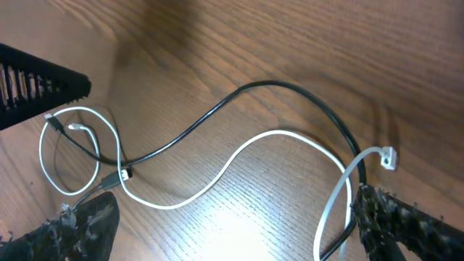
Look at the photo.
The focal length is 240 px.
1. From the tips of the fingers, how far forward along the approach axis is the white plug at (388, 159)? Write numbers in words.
Nine centimetres.
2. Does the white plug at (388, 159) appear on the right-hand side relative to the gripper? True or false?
True.
